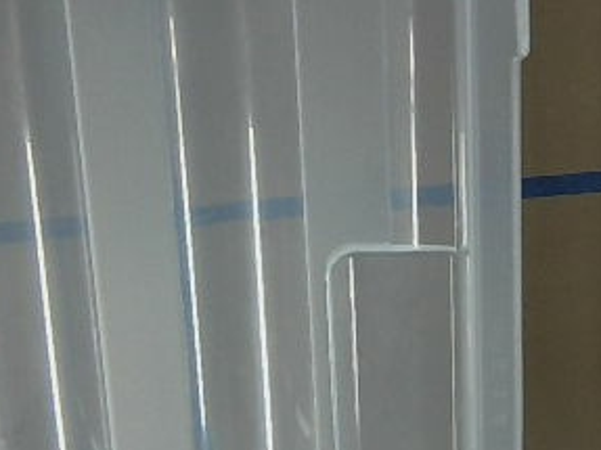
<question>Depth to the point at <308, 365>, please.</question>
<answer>0.48 metres</answer>
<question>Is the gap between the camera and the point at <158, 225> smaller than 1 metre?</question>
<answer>yes</answer>
